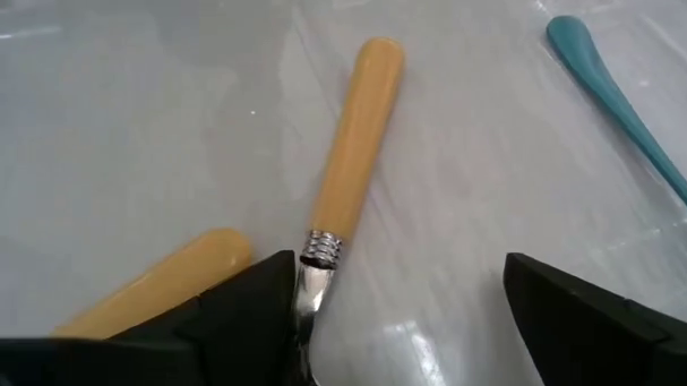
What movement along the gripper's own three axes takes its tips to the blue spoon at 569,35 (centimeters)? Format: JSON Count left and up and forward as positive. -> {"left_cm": -7.7, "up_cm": 6.9, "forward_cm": 7.8}
